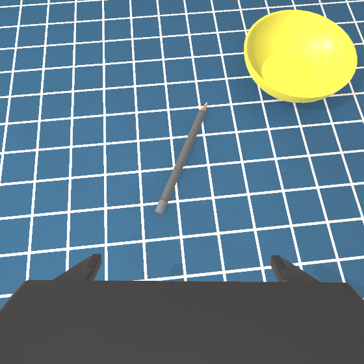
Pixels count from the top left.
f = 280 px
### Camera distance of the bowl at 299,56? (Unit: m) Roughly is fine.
about 0.35 metres

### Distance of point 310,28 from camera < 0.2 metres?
no

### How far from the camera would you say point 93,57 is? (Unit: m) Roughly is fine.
about 0.36 metres

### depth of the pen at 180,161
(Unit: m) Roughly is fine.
about 0.30 metres

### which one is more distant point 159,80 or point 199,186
point 159,80

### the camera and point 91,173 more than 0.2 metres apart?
yes

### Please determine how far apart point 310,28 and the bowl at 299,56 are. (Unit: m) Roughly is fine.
about 0.03 metres

